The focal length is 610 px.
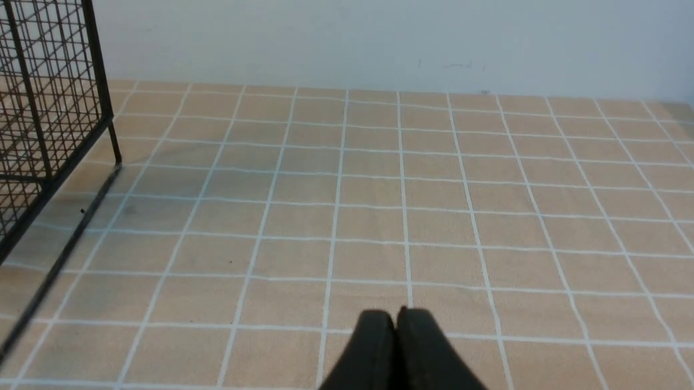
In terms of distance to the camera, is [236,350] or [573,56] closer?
[236,350]

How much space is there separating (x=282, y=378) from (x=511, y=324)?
136 millimetres

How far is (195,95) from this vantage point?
578 millimetres

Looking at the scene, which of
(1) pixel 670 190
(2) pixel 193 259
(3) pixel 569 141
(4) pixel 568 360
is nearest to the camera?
(4) pixel 568 360

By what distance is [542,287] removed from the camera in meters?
0.377

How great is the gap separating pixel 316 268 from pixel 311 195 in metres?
0.081

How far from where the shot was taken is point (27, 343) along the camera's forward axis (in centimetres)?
33.4

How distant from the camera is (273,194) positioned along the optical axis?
0.451 meters

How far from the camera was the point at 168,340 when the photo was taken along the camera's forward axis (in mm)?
337

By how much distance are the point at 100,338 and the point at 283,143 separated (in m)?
0.226

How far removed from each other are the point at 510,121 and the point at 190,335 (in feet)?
1.156

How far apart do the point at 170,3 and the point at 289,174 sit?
0.671 feet

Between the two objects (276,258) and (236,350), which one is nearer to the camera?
(236,350)

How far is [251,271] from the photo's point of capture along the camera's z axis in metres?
0.383

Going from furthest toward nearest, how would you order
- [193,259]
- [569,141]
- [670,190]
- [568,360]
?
1. [569,141]
2. [670,190]
3. [193,259]
4. [568,360]

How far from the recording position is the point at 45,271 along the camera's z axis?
379 mm

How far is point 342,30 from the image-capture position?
56.2 cm

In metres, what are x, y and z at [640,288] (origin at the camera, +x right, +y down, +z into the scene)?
(0.186, 0.059, 0.379)

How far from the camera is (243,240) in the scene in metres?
0.408

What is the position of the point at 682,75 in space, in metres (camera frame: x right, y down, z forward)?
(0.327, -0.117, 0.581)

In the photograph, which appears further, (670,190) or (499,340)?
(670,190)

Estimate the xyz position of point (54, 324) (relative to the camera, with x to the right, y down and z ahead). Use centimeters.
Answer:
(-16.2, 7.2, 34.5)

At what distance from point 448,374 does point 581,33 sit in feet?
1.782
